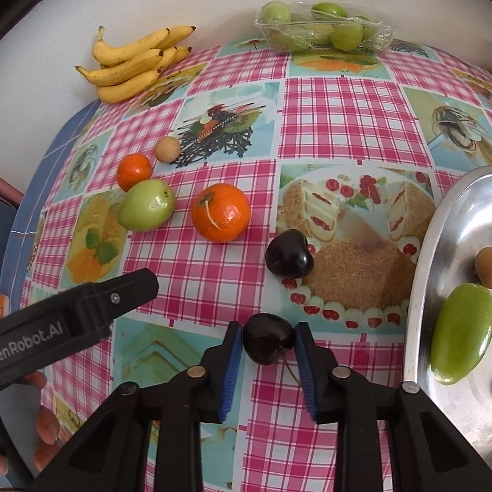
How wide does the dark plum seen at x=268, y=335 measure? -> The physical width of the dark plum seen at x=268, y=335 comes out to 27 millimetres.
